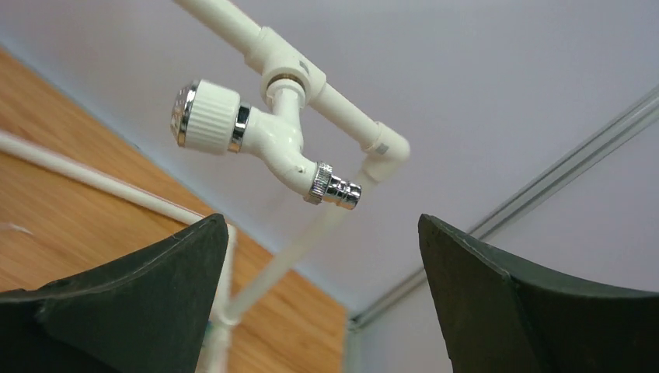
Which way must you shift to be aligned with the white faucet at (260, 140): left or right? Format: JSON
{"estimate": "left"}
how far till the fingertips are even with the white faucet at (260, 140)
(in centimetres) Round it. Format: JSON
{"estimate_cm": 6}
